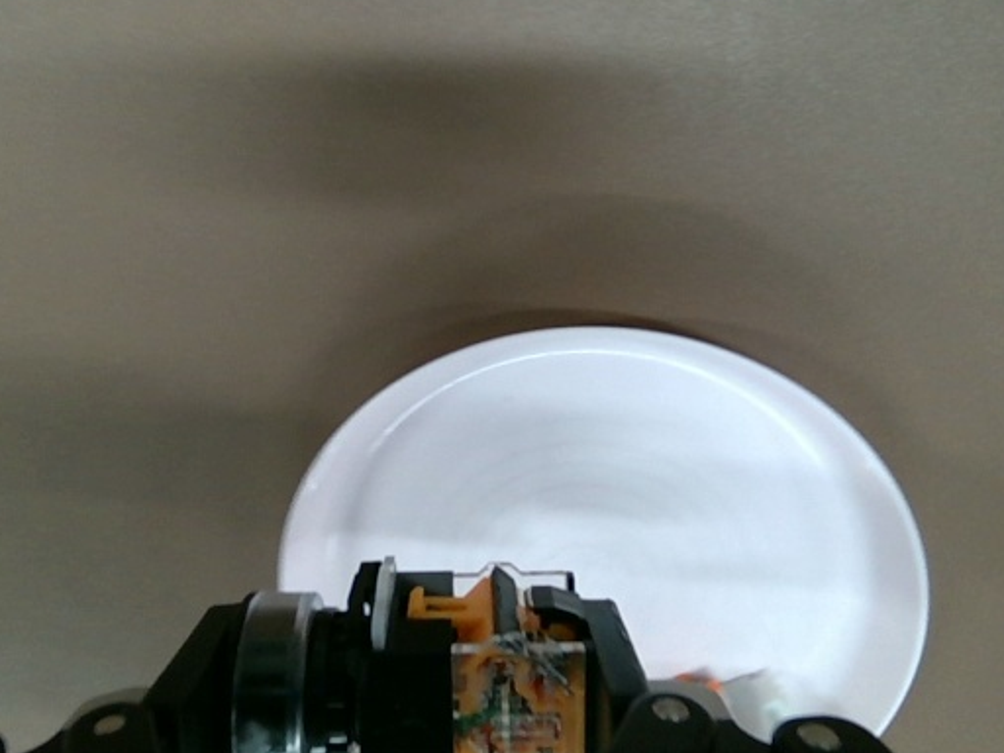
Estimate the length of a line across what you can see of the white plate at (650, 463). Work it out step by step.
Actual size ~ 16.7 cm
Edges: (349, 421), (925, 600)
Size in pixels = sqrt((925 - 349)**2 + (600 - 421)**2) = 603 px
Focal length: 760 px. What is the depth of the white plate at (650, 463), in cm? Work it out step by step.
Depth = focal length * actual size / size in pixels = 760 * 16.7 / 603 = 21.0 cm
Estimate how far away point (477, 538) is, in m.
0.231
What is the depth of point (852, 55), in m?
0.179
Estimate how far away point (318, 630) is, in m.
0.135
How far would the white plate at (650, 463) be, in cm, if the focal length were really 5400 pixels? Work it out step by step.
Depth = focal length * actual size / size in pixels = 5400 * 16.7 / 603 = 149.6 cm
